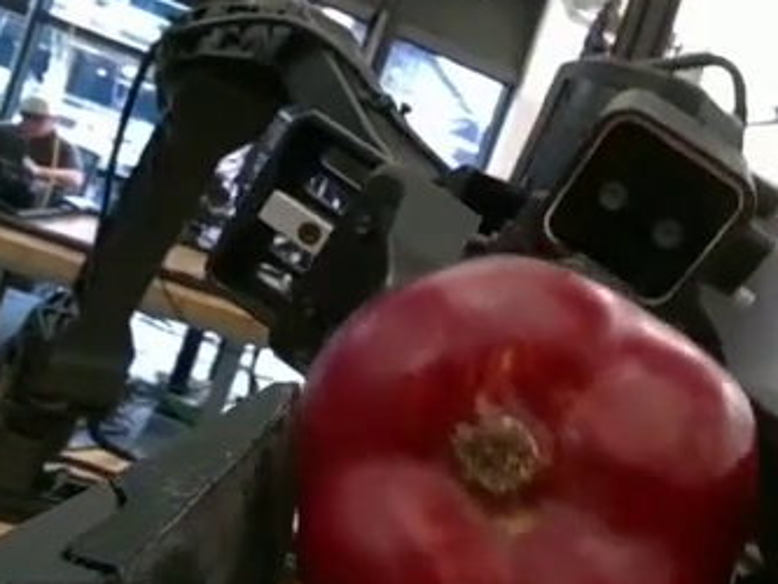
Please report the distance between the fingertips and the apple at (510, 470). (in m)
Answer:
0.027 meters
